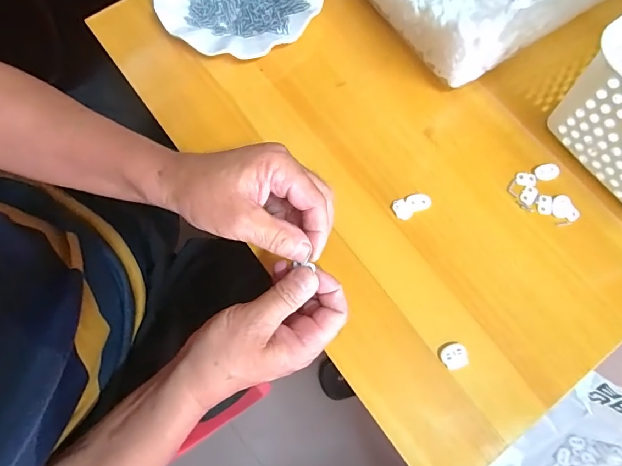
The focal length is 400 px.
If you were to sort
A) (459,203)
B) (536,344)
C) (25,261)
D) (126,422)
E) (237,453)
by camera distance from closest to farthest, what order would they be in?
1. (126,422)
2. (25,261)
3. (536,344)
4. (459,203)
5. (237,453)

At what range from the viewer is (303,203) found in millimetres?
287

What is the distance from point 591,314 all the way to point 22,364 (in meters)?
0.44

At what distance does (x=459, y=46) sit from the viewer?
0.36m

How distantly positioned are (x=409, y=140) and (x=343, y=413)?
58.6 cm

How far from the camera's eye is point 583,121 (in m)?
0.36

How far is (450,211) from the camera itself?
15.26 inches

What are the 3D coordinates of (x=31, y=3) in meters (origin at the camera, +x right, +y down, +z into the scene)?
(-0.472, -0.387, 0.677)

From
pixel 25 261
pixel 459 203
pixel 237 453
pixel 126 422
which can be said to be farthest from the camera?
pixel 237 453

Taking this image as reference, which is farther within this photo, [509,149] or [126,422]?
[509,149]

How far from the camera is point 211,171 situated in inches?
10.79

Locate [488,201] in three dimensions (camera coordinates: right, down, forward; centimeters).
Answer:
(17.3, -3.1, 39.2)

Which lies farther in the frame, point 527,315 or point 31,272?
point 527,315

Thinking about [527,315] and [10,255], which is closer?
[10,255]

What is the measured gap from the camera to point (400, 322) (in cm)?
35.7

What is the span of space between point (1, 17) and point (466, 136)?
0.77m

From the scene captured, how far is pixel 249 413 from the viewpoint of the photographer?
0.80 metres

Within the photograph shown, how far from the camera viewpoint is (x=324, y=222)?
0.963 ft

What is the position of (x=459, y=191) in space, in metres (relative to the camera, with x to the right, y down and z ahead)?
(0.145, -0.041, 0.394)

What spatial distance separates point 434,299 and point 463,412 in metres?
0.10

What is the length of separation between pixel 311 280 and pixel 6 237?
241 millimetres

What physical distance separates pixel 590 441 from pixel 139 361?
2.058 ft

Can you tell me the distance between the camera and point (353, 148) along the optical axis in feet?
1.34
